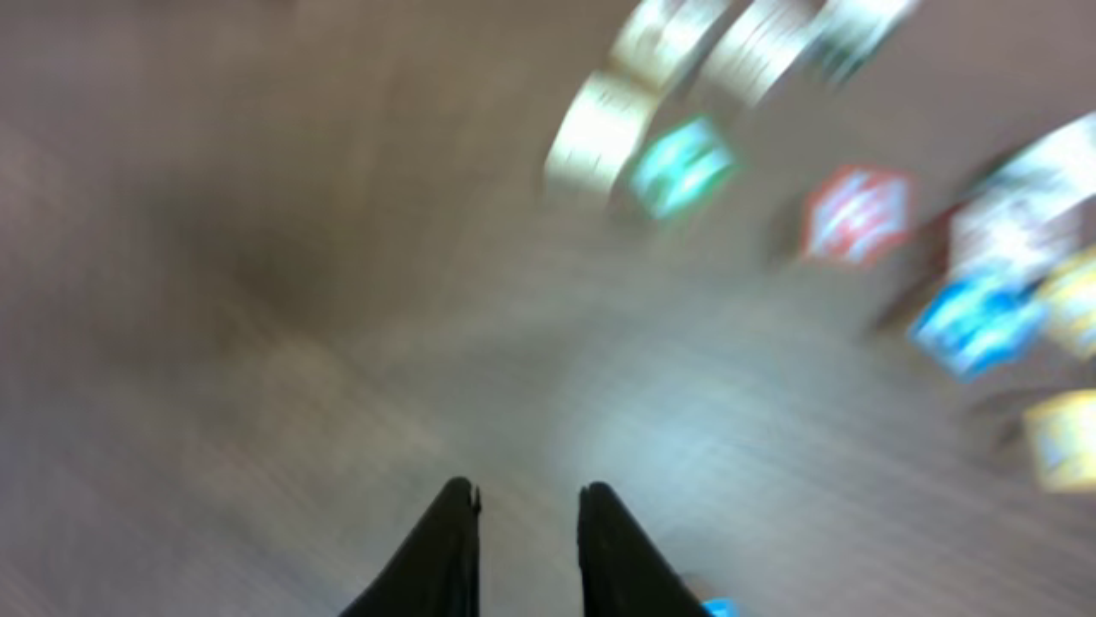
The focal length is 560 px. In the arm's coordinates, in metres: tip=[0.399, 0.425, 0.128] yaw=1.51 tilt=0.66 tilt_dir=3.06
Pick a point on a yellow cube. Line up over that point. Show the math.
Yellow cube: pixel (1059, 420)
Spot straight below the gripper: (536, 467)
Error right in the picture ≈ 0.190 m
Error up in the picture ≈ 0.020 m
Picture right, in the arm's axes = (cos(yaw), sin(yaw)) = (cos(1.51), sin(1.51)) = (0.061, 0.998)
Picture up, in the arm's axes = (-sin(yaw), cos(yaw)) = (-0.998, 0.061)
Move = error right × picture right + error up × picture up = 0.190 × (0.061, 0.998) + 0.020 × (-0.998, 0.061) = (-0.008, 0.191) m
New position = tip + move = (0.399, 0.425) + (-0.008, 0.191) = (0.391, 0.616) m
Length of the move = √((-0.008)² + 0.191²) = 0.191 m
Already lined up (within 0.02 m)? 0.191 ≥ 0.02, so no
